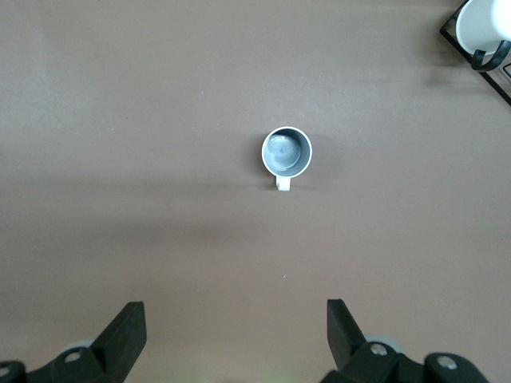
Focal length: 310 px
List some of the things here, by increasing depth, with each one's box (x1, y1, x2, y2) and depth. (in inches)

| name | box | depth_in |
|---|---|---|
| white mug | [456, 0, 511, 71] | 17.7 |
| white cup black handle | [471, 40, 511, 72] | 18.2 |
| white mug | [262, 127, 312, 191] | 23.1 |

